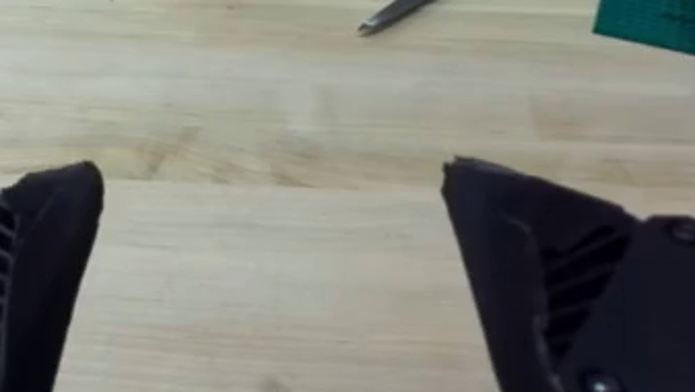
**Quick one: depth of the point at (1, 93)?
1. 44.0 cm
2. 25.8 cm**
1

**need distance the point at (75, 67) to the point at (656, 9)
1. 24.8 cm
2. 39.7 cm
3. 63.8 cm**
2

**From this vantage point, how far off is the point at (75, 67)?
1. 86.7 cm
2. 13.2 cm
3. 24.7 cm
4. 46.2 cm**
4

**dist the point at (1, 93) to the point at (427, 186)?
1. 115.1 cm
2. 54.9 cm
3. 26.2 cm**
3

**which is nearer, the point at (656, 9) or the point at (199, 273)
1. the point at (656, 9)
2. the point at (199, 273)**
2

**whats closer to the camera the point at (287, 265) or the point at (75, 98)
1. the point at (75, 98)
2. the point at (287, 265)**
2

**what depth is the point at (427, 186) at
1. 40.8 cm
2. 22.4 cm**
1

**What distance is there between the point at (287, 265) and the point at (75, 98)?
1. 11.9 cm
2. 27.6 cm
3. 18.1 cm**
3

